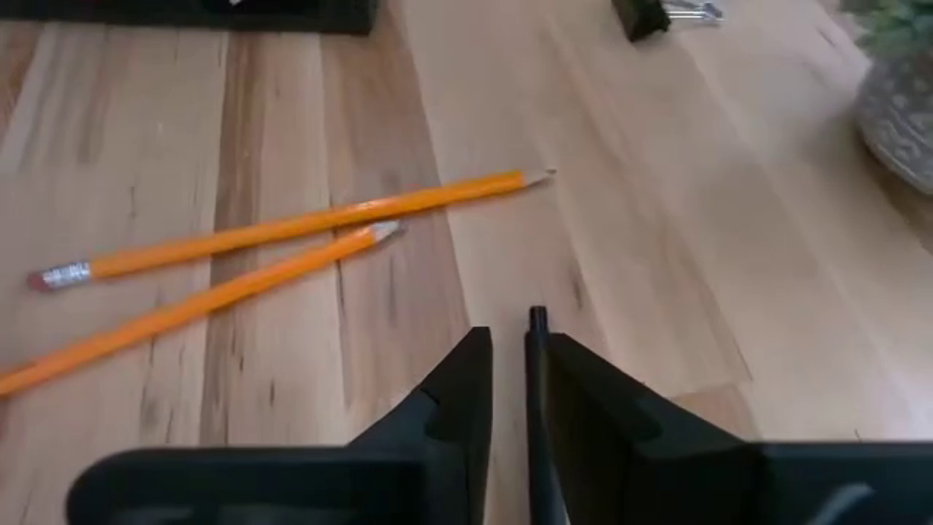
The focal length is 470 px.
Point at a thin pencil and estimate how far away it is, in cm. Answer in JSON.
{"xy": [137, 260], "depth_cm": 16.6}
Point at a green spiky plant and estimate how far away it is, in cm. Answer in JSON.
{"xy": [889, 31], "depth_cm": 15.0}
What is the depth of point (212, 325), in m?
0.158
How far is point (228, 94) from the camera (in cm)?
21.2
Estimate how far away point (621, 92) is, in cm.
21.7
